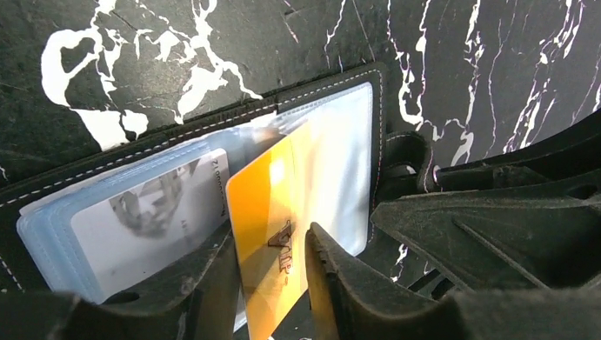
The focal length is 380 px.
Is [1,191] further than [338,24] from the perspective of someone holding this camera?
No

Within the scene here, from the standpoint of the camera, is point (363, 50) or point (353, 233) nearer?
point (363, 50)

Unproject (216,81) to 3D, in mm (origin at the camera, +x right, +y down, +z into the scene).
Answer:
(-28, -30, 125)

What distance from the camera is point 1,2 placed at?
0.084m

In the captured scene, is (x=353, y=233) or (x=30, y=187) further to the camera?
(x=353, y=233)

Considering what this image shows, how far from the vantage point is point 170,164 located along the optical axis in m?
0.118

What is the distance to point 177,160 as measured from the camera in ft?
0.390

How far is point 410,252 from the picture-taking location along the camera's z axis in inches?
10.20

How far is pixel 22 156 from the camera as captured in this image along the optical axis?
98 mm

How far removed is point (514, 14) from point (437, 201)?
13.0cm

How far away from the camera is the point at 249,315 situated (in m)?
0.144

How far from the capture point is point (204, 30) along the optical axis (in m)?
0.117

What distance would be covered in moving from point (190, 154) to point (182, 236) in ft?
0.096

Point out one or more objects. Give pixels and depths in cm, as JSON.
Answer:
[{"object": "orange credit card", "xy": [265, 231], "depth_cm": 13.9}]

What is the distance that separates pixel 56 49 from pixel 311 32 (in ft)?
0.278

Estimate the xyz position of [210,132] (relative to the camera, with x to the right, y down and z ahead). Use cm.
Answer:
(-3.0, -1.2, 12.5)

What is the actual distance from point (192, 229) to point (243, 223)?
0.73 inches

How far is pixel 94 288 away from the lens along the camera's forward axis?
112mm
